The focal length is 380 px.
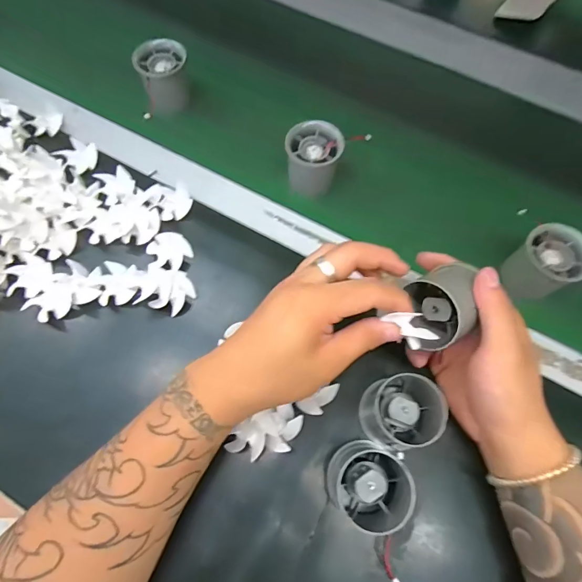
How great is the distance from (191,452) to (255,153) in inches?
15.21

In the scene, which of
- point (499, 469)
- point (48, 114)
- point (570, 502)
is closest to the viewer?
point (570, 502)

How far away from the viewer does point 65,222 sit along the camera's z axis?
1.210 feet

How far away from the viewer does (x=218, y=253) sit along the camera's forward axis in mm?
378

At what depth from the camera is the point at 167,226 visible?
15.04 inches

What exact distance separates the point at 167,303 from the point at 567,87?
55.5cm

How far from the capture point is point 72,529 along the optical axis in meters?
0.23

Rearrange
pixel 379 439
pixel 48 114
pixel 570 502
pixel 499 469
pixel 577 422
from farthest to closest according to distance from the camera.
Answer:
1. pixel 48 114
2. pixel 577 422
3. pixel 379 439
4. pixel 499 469
5. pixel 570 502

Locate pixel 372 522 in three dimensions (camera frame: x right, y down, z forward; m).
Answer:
(0.060, 0.173, 0.282)

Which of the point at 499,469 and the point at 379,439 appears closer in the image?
the point at 499,469

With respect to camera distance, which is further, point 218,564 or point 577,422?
point 577,422

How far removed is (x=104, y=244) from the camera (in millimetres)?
373

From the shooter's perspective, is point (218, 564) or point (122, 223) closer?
point (218, 564)

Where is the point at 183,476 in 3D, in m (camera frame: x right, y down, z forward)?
(-0.070, 0.120, 0.246)

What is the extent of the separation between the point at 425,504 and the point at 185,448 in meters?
0.21

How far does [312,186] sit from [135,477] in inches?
12.17

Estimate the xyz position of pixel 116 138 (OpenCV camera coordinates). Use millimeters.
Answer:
(-192, -168, 417)

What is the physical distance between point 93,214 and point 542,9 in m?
0.64

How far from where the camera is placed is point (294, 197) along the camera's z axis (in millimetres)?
415

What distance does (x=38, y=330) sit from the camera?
34.8 centimetres

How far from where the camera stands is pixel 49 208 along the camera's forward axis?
0.38 metres

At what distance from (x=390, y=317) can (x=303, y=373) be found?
70mm

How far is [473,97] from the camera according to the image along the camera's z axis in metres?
0.50
